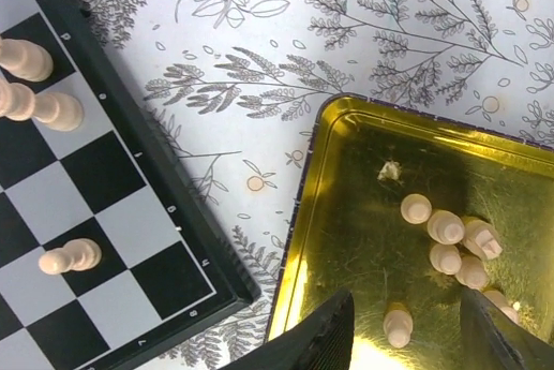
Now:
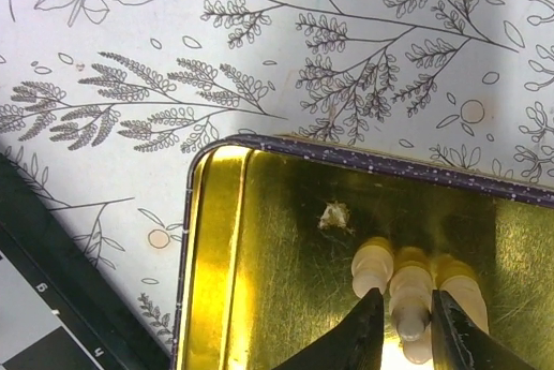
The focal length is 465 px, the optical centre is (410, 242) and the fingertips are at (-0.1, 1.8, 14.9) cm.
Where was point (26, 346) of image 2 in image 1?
[150, 256]
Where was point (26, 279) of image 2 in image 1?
[161, 202]
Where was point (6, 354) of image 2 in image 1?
[134, 261]
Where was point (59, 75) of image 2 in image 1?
[201, 61]
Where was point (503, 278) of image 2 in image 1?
[508, 224]
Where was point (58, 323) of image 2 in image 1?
[178, 237]
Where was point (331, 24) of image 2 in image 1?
[397, 39]
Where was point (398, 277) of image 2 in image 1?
[434, 217]
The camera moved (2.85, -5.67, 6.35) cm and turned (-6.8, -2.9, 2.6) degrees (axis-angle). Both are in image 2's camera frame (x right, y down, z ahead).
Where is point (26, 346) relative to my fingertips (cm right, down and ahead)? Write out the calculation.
In image 1: (150, 256)
Lens distortion: small
With the camera's turn undone = (150, 256) rotated by (6.8, 2.9, -2.6) degrees = (179, 212)
Shift in x = 179 - 26 = 153 px
Pixels from centre = 179 - 410 = -231 px
Depth = (focal length × move right - pixels from centre × move ahead) / shift = (465 × 2.85 - (-231) × 6.35) / 153 = (1325.25 - (-1466.85)) / 153 = 2792.1 / 153 = 18.2 cm
Right of the camera ≈ -15.3 cm
Down from the camera ≈ 4.2 cm
From the fingertips = (right, down, depth) - fingertips = (-15.3, 4.2, 18.2) - (-0.1, 1.8, 14.9) = (-15.2, 2.4, 3.3) cm
Between the fingers? no
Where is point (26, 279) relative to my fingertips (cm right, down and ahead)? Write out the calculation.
In image 1: (161, 202)
Lens distortion: small
With the camera's turn undone = (161, 202) rotated by (6.8, 2.9, -2.6) degrees = (184, 158)
Shift in x = 184 - 26 = 158 px
Pixels from centre = 184 - 410 = -226 px
Depth = (focal length × move right - pixels from centre × move ahead) / shift = (465 × 2.85 - (-226) × 6.35) / 158 = (1325.25 - (-1435.1)) / 158 = 2760.35 / 158 = 17.5 cm
Right of the camera ≈ -14.7 cm
Down from the camera ≈ 1.4 cm
From the fingertips = (right, down, depth) - fingertips = (-14.7, 1.4, 17.5) - (-0.1, 1.8, 14.9) = (-14.6, -0.4, 2.6) cm
Between the fingers? no
